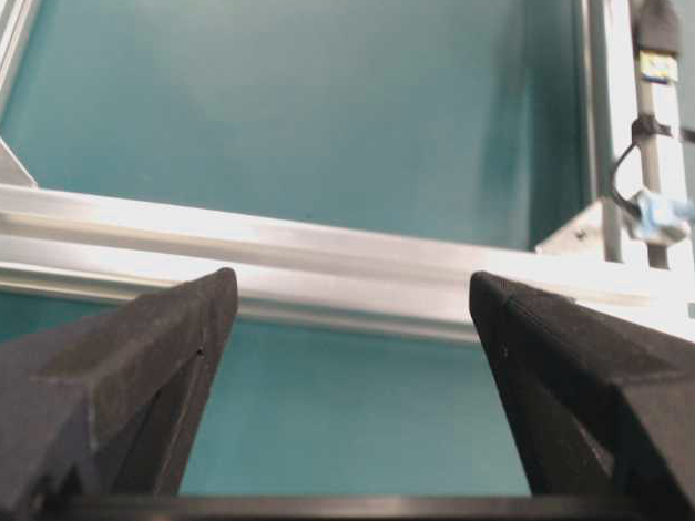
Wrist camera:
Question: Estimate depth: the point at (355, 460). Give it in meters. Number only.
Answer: 0.251

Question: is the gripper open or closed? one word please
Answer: open

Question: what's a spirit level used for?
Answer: it's used to check whether a surface is perfectly horizontal or vertical.

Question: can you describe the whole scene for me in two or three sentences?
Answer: two dark gripper fingers reach in from the bottom corners with nothing held between them. behind them, a silvery metal bar runs across a plain teal surface and meets upright bars at the sides. on the right there's also a dark cable and a light blue fitting, a bit blurry.

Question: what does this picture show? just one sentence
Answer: it shows a gripper's two dark fingers in front of a silvery metal frame on a teal background.

